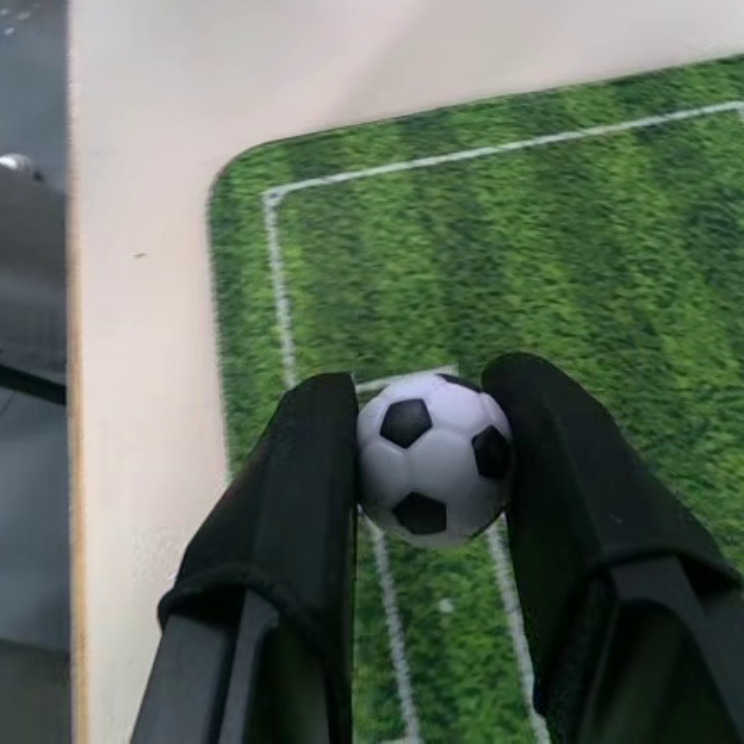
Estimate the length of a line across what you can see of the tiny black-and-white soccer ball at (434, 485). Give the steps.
Physical size ~ 2.2 cm
Opposite edges: (434, 371), (434, 547)
Apparent size = 547 - 371 = 176 px
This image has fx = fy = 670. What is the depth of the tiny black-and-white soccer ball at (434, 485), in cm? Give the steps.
Depth = focal length * physical size / apparent size = 670 * 2.2 / 176 = 8.4 cm
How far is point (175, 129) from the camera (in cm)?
16.3
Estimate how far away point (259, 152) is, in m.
0.156
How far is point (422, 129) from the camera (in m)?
0.155
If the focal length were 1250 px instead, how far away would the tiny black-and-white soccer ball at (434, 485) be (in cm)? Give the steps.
Depth = focal length * physical size / apparent size = 1250 * 2.2 / 176 = 15.6 cm
